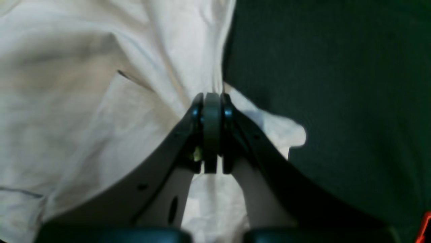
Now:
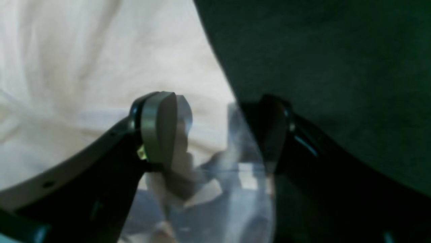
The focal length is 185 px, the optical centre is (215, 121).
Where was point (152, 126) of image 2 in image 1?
moved
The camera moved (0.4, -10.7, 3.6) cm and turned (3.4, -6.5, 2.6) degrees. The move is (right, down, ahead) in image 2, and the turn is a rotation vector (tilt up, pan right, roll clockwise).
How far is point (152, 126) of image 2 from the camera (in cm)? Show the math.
Same point in image 1: it moved, so can't triangulate
Depth ≈ 7.9 cm
